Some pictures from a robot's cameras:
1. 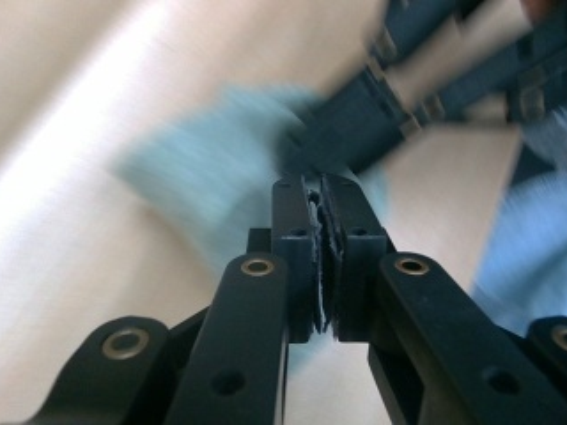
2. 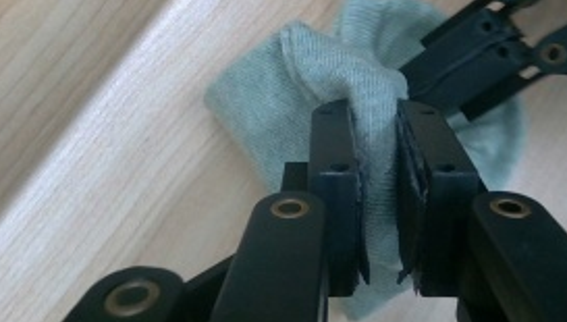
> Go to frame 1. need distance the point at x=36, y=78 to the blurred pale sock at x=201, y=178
Around 6.6 cm.
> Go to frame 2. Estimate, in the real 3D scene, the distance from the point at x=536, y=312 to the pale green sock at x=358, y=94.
Around 5.5 cm.
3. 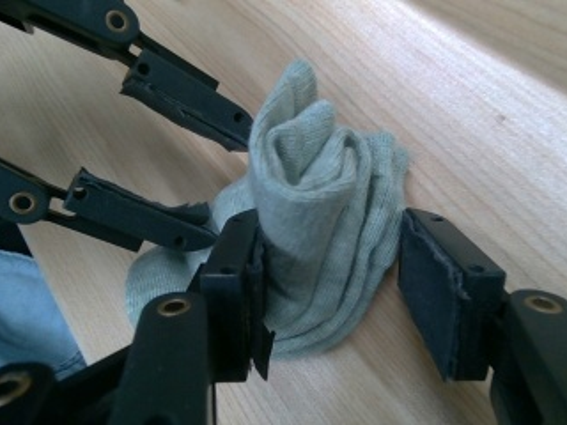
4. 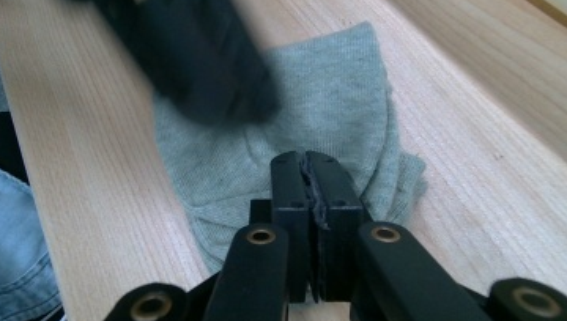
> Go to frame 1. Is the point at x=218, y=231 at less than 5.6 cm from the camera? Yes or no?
No.
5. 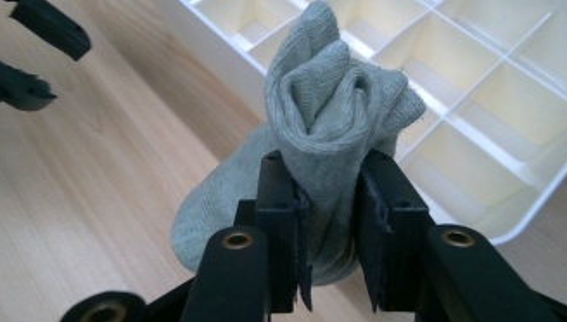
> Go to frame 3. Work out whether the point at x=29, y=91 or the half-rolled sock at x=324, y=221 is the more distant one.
The point at x=29, y=91.
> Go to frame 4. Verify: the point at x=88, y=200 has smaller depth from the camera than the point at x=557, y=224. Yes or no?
No.
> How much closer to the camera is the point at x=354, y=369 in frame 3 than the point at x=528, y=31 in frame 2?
4.4 cm.
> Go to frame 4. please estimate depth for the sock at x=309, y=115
Around 11.1 cm.
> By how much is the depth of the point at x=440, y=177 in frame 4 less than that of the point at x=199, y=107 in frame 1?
2.1 cm.
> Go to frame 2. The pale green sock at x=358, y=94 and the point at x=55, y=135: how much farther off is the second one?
Around 4.6 cm.
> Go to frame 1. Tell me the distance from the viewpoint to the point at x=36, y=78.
Around 12.7 cm.
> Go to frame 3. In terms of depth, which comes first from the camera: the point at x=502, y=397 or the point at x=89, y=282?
The point at x=502, y=397.
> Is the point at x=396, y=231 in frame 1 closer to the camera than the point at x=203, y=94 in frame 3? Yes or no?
No.
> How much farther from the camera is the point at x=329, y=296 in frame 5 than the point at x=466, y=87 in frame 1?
12.8 cm.
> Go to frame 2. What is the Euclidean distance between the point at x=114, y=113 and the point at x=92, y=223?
Around 3.3 cm.
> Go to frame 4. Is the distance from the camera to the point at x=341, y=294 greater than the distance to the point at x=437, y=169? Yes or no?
No.
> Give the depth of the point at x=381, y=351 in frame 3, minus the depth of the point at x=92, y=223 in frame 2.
-3.1 cm.
